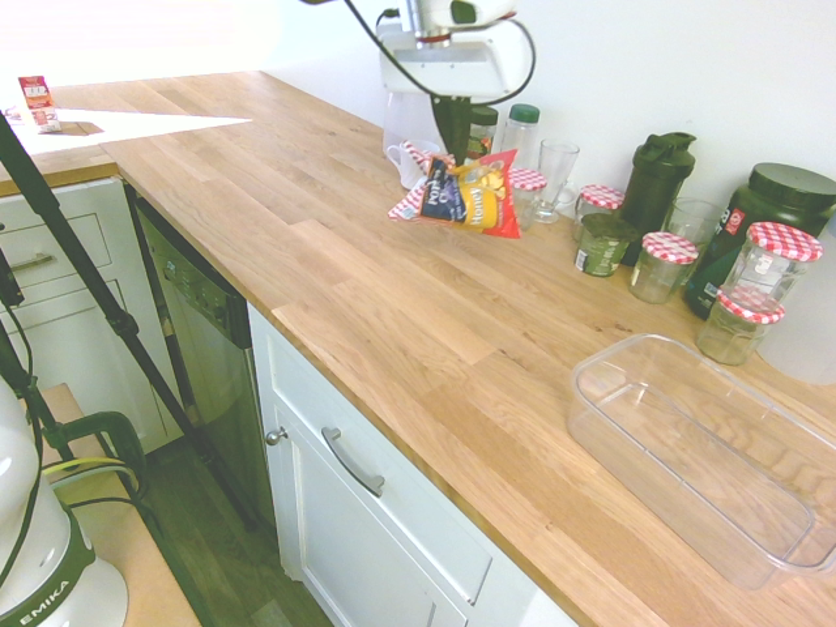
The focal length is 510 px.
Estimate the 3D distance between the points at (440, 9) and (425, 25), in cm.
2.6
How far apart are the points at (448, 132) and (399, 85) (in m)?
0.089
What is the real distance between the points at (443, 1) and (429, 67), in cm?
8.8
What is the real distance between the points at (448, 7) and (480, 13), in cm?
3.8
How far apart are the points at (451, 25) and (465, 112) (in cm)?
11.6
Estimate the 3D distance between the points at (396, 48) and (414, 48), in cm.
3.0
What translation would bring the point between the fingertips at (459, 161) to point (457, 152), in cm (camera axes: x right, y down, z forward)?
-0.4, -0.5, -2.3
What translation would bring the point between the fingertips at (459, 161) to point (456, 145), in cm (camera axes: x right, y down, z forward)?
-0.6, -1.2, -2.8
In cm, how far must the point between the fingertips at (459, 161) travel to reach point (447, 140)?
3.6
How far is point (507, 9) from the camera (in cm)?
54.3
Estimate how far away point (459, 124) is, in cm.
65.2
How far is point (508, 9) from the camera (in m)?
0.544
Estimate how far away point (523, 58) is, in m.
0.572
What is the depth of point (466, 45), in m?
0.570
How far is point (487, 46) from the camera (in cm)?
55.2
